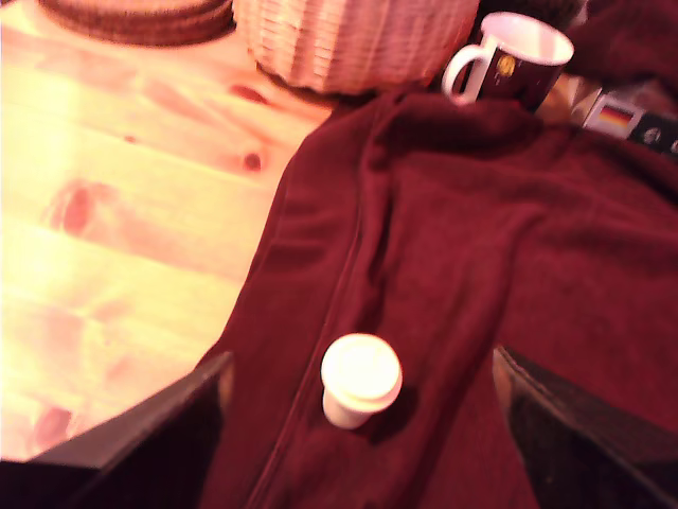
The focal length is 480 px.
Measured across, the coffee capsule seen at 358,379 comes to 4cm.
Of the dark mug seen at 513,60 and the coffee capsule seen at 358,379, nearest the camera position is the coffee capsule.
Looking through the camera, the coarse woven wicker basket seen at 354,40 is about 39cm away.
